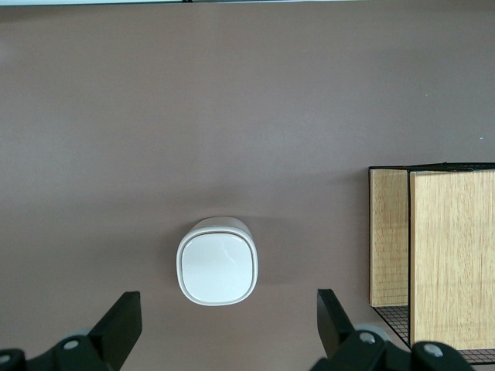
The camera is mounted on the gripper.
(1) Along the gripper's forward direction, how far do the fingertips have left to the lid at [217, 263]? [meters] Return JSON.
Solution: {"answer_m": 0.320}
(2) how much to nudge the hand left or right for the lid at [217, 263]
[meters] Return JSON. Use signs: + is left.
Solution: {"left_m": 0.046}
